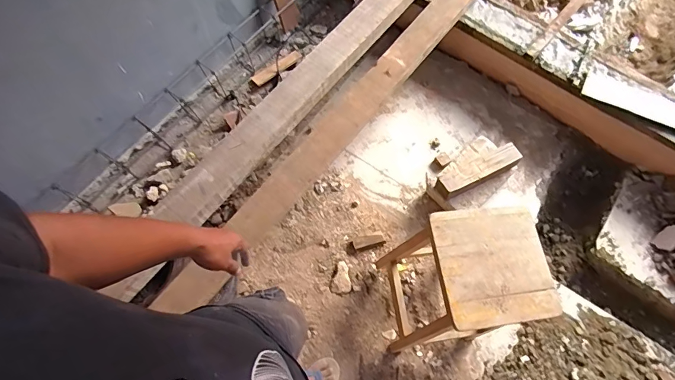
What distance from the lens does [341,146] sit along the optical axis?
1.442m

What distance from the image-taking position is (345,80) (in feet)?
6.367

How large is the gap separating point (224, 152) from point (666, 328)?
1841mm

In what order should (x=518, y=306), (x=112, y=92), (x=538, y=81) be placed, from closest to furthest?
(x=518, y=306) < (x=112, y=92) < (x=538, y=81)

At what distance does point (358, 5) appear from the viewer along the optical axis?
171.2 cm

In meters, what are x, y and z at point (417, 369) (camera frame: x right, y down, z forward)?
(0.270, 0.599, 1.338)

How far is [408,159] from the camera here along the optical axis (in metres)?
1.706

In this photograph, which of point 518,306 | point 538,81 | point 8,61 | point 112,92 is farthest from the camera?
point 538,81

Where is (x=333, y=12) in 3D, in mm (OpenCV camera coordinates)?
(-14, -930, 2206)

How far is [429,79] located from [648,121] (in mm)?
887

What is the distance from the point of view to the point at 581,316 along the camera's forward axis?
1.442m

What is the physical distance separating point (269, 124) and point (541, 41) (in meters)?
1.141

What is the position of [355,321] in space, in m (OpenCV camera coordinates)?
(0.067, 0.455, 1.412)

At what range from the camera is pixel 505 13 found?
1.763m

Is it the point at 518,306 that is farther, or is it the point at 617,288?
the point at 617,288

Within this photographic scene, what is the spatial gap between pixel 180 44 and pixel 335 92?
651 millimetres

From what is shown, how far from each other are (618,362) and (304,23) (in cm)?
196.4

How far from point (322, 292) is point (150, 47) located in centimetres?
104.5

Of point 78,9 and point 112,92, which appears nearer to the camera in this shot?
point 78,9

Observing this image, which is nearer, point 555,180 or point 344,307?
point 344,307

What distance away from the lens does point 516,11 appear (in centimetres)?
178.5

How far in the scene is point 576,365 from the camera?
131.1cm

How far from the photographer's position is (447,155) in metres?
1.673
